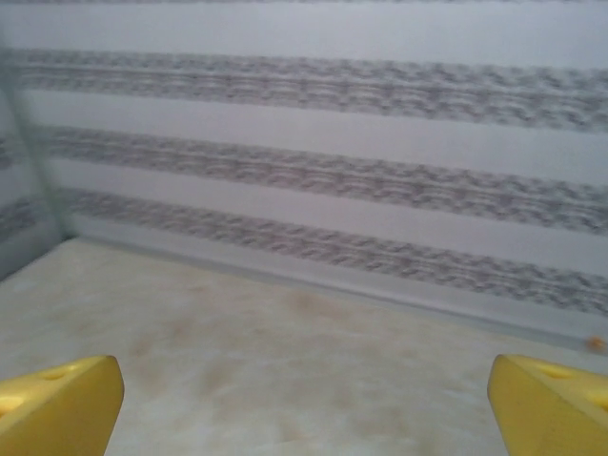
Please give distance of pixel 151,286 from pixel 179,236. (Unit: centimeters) A straight line from pixel 151,286 to pixel 179,236 would be 12.6 centimeters long.
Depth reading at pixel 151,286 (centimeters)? The estimated depth of pixel 151,286 from the camera is 67.4 centimeters.
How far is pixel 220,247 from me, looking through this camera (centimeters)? Pixel 220,247 has a depth from the camera of 73.8 centimeters.
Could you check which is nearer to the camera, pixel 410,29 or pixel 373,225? Depth-wise, of pixel 410,29 and pixel 373,225, the nearer is pixel 410,29.
